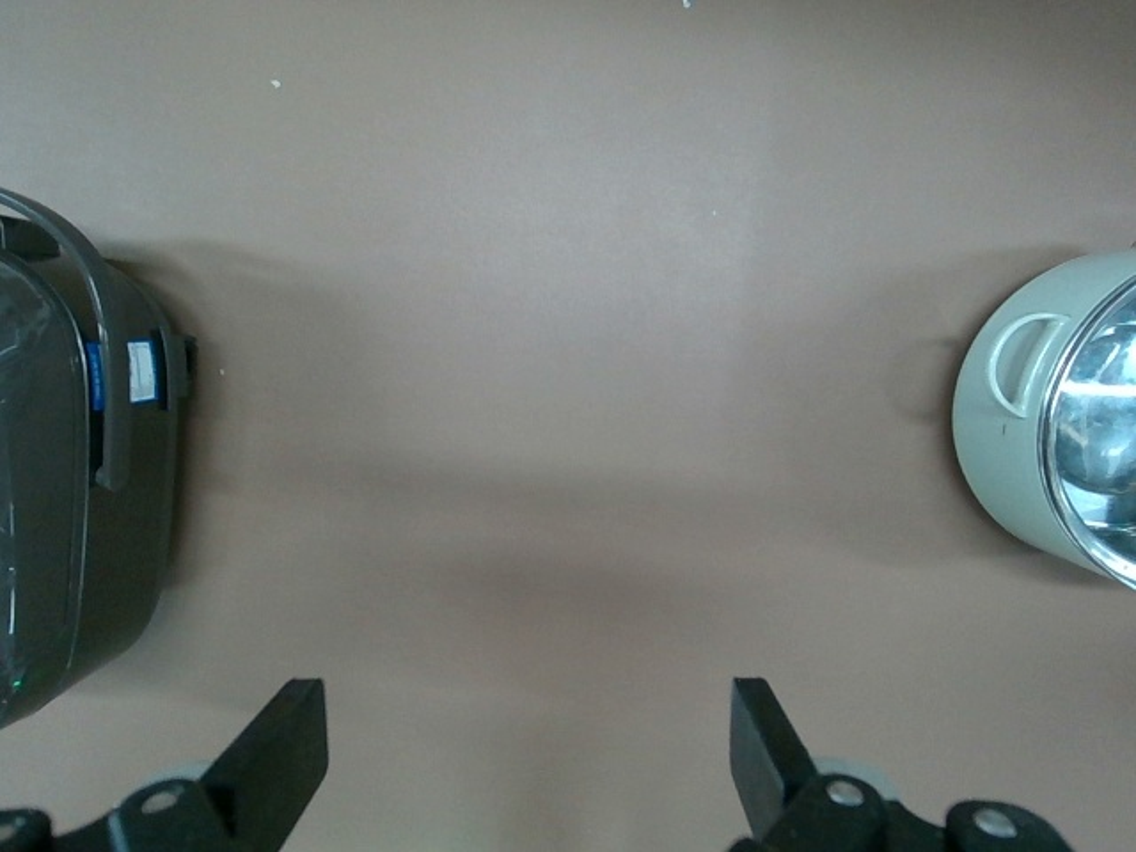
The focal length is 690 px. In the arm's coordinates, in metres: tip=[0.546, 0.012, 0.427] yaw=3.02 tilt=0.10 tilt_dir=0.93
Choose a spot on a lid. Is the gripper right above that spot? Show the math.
Lid: at (45, 465)
Spot straight below the gripper: (585, 419)
Error right in the picture ≈ -0.347 m
Error up in the picture ≈ -0.002 m
Picture right, in the arm's axes = (cos(yaw), sin(yaw)) = (cos(3.02), sin(3.02)) = (-0.993, 0.121)
Picture up, in the arm's axes = (-sin(yaw), cos(yaw)) = (-0.121, -0.993)
Move = error right * picture right + error up * picture up = -0.347 * (-0.993, 0.121) + (-0.002) * (-0.121, -0.993) = (0.345, -0.040) m
Target = tip + move = (0.546, 0.012) + (0.345, -0.040) = (0.891, -0.028) m
Distance to move = sqrt(0.345^2 + (-0.040)^2) = 0.347 m
Lined up (within 0.02 m)? 0.347 >= 0.02, so no
